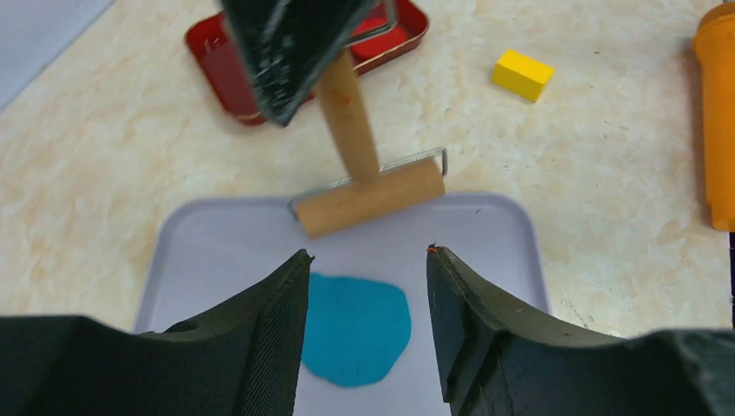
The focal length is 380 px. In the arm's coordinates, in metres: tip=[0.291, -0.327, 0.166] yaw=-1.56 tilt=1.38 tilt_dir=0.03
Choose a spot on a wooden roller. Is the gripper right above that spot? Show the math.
Wooden roller: pixel (379, 194)
Spot straight below the gripper: (392, 330)
Gap right in the image ≈ -0.005 m
Gap up in the image ≈ 0.084 m
Image right, in the arm's axes = (cos(yaw), sin(yaw)) = (cos(-1.56), sin(-1.56)) = (0.011, -1.000)
Image up, in the arm's axes = (-sin(yaw), cos(yaw)) = (1.000, 0.011)
Move = gap right · image right + gap up · image up = -0.005 · (0.011, -1.000) + 0.084 · (1.000, 0.011) = (0.084, 0.006) m
Goal = tip + move = (0.291, -0.327) + (0.084, 0.006) = (0.375, -0.321) m
Distance to move = √(0.084² + 0.006²) = 0.084 m
Lined up (within 0.02 m)? 0.084 ≥ 0.02, so no
